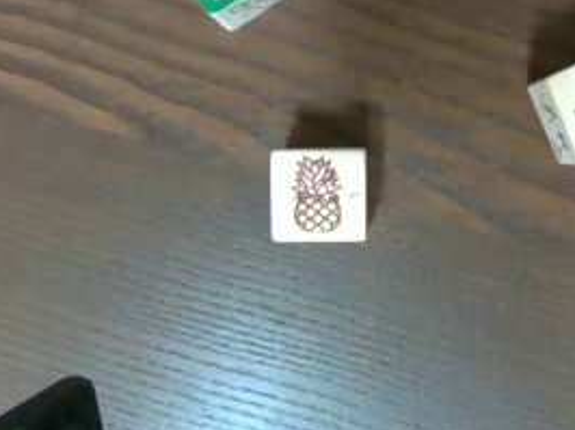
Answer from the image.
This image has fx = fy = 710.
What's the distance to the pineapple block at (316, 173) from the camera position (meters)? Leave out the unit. 0.224
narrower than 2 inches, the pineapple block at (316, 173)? Yep
